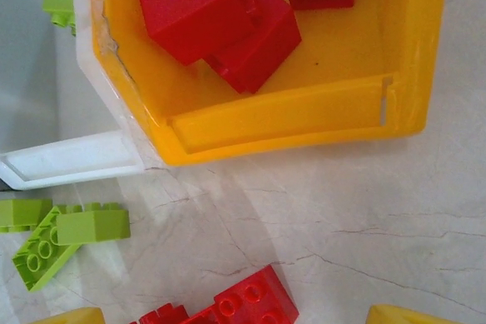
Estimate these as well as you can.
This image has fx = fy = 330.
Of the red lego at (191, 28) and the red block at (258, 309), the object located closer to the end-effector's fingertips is the red block.
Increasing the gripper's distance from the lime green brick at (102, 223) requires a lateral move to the right.
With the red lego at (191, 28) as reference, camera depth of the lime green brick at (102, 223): farther.
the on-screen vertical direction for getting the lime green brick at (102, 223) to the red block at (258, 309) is down
